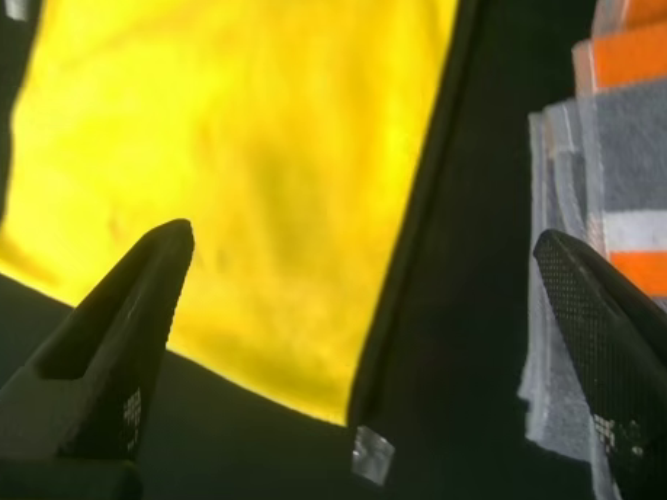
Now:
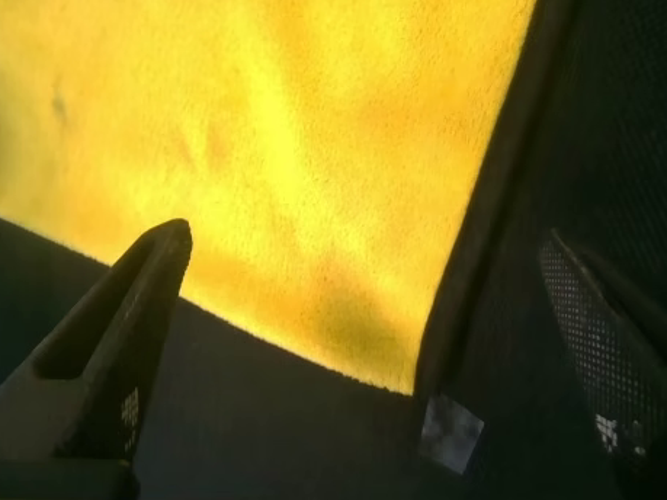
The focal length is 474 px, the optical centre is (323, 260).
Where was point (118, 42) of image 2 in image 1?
[160, 188]
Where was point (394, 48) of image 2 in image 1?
[333, 207]
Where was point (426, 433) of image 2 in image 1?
[356, 455]
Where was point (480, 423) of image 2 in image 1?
[391, 449]
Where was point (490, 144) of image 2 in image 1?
[389, 266]
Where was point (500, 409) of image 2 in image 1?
[403, 436]
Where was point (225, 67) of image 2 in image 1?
[231, 209]
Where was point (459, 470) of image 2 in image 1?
[380, 483]
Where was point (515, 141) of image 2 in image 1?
[403, 264]
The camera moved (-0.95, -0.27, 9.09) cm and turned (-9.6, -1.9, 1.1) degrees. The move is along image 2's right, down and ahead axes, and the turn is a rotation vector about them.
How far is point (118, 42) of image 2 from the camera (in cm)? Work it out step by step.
In image 1: (160, 188)
Lens distortion: small
With the camera's turn undone = (160, 188) rotated by (9.6, 1.9, -1.1) degrees = (169, 108)
Shift in y = 108 - 42 = 66 px
Pixels from centre = 108 - 260 = -152 px
Depth = (focal length · move down - pixels from centre · move ahead) / shift = (474 · (-0.27) - (-152) · 9.09) / 66 = (-127.98 - (-1381.68)) / 66 = 1253.7 / 66 = 19.0 cm
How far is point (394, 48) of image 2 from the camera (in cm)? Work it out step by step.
In image 1: (333, 207)
Lens distortion: small
With the camera's turn undone = (333, 207) rotated by (9.6, 1.9, -1.1) degrees = (348, 124)
Shift in y = 124 - 48 = 76 px
Pixels from centre = 124 - 260 = -136 px
Depth = (focal length · move down - pixels from centre · move ahead) / shift = (474 · (-0.27) - (-136) · 9.09) / 76 = (-127.98 - (-1236.24)) / 76 = 1108.26 / 76 = 14.6 cm
